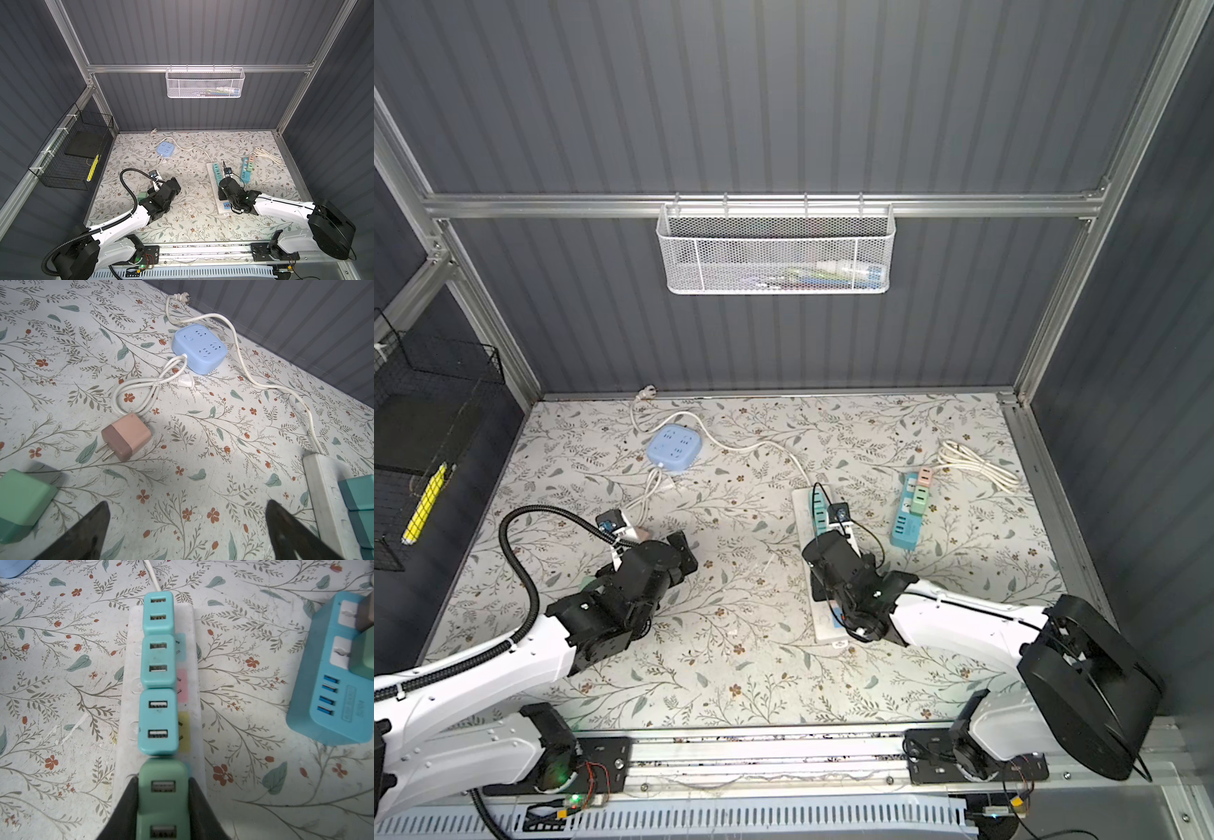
1. I'd like the distance from the camera to the green two-port plug at (x=163, y=804). Measure in mm.
75 mm
2. How far is it from the green two-port plug at (x=163, y=804) over to the white power strip at (x=196, y=762) in mm?
64 mm
3. The white power strip at (x=196, y=762) nearer to the lens than point (x=206, y=611)?
yes
4. please estimate depth for point (x=161, y=620)
Measure in mm.
121 mm
5. How far apart, point to point, are point (x=206, y=611) and point (x=135, y=636) in mm?
112 mm
6. Taking 360 mm as the threshold, is point (x=338, y=736) beyond it from the camera?
no
7. Work out how far point (x=52, y=756) is from the camera's viewpoint. Measure in mm.
153 mm
8. What's the camera's distance to point (x=133, y=744) in mm?
136 mm
